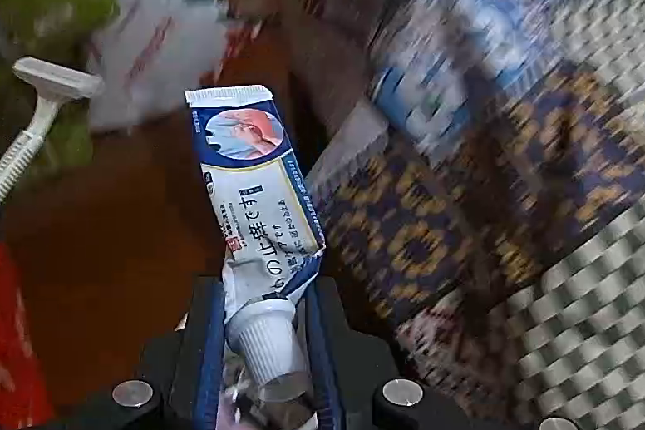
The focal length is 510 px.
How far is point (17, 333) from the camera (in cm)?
69.5
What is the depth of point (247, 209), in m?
0.14
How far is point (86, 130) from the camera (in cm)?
92.2
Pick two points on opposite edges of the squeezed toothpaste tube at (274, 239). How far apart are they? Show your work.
True size ≈ 2.5 cm
Opposite edges: (226, 248), (321, 232)
Apparent size = √((321 − 226)² + (248 − 232)²) = 96 px
